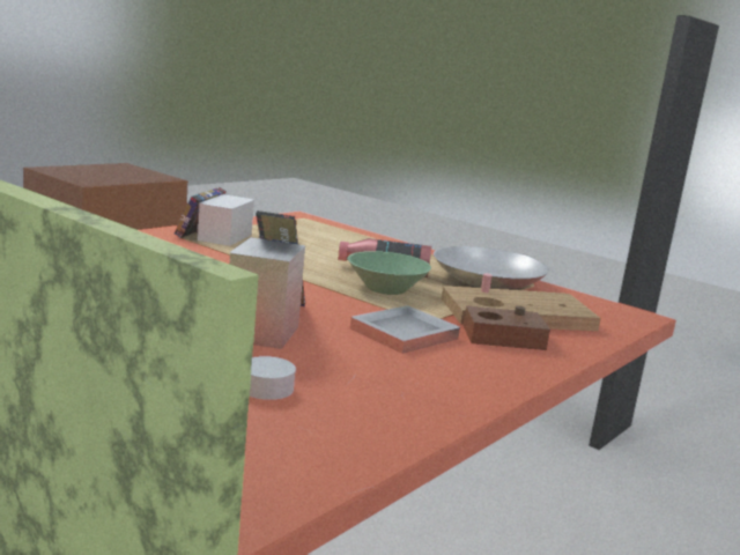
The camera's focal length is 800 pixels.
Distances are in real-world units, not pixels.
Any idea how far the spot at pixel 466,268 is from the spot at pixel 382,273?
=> about 24 cm
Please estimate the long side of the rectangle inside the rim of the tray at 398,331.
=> about 8 cm
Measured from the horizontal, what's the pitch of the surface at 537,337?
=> about 90 degrees
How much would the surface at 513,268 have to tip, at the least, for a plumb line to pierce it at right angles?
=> about 34 degrees
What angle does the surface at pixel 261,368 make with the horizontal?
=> about 0 degrees
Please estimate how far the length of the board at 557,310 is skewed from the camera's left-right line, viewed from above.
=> about 9 degrees
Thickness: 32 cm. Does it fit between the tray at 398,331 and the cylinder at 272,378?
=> no
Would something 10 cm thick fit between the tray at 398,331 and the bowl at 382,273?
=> no
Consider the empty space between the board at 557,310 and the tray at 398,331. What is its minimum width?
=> about 4 cm
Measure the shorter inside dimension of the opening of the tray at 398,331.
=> about 7 cm
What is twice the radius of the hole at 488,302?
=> about 4 cm
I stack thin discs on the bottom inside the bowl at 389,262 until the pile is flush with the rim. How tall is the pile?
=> about 3 cm
